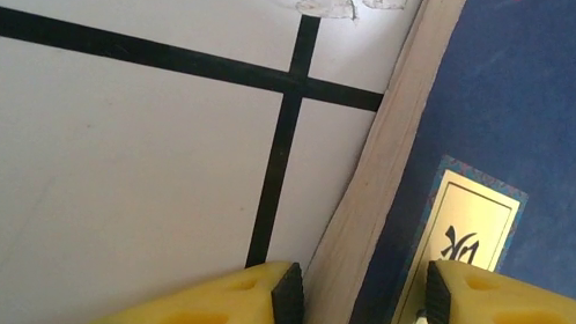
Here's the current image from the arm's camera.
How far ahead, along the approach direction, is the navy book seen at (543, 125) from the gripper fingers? Estimated 0.029 meters.
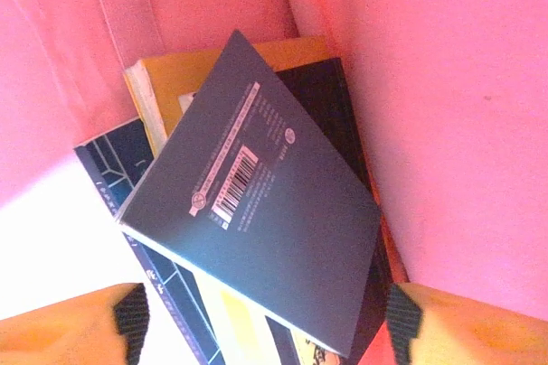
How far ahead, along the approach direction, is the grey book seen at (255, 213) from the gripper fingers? Estimated 0.058 meters.
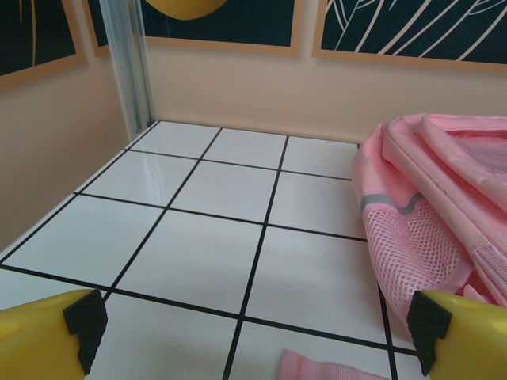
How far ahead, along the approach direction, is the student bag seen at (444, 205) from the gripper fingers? Estimated 0.106 meters.
